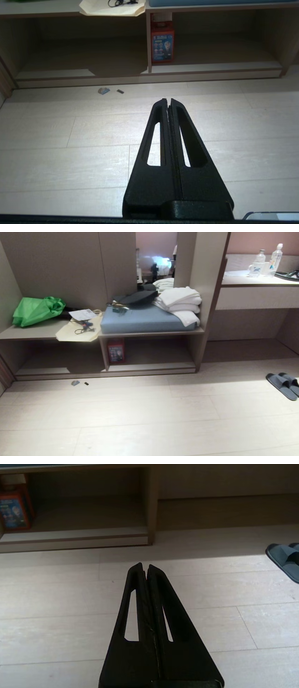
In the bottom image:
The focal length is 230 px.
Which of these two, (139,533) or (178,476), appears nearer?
(139,533)

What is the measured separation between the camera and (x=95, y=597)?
0.958m

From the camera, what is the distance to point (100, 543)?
46.89 inches

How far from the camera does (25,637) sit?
2.621 feet

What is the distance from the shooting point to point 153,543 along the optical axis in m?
1.245

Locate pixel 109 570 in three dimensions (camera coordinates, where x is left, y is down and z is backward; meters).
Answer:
(0.196, -0.026, -1.090)

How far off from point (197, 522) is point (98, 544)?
62.3cm

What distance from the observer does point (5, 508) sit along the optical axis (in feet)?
3.586

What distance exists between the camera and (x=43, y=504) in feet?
4.534

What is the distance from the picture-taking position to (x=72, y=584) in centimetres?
100.6

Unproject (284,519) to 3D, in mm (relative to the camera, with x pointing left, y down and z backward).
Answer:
(-827, -349, -1474)

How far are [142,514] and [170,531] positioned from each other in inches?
7.55

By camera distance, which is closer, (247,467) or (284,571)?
(284,571)

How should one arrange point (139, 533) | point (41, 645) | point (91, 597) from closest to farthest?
point (41, 645), point (91, 597), point (139, 533)

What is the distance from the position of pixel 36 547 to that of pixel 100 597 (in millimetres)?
496

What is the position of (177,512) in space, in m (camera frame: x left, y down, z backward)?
(-0.179, -0.408, -1.494)

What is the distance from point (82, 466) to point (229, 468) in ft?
3.408

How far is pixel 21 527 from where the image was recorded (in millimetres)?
1170

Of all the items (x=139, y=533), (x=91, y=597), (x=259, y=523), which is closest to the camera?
(x=91, y=597)

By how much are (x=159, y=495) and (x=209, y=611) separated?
0.972m

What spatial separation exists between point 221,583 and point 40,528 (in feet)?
3.212

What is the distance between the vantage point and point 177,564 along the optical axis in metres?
1.141

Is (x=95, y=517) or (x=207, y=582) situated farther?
(x=95, y=517)
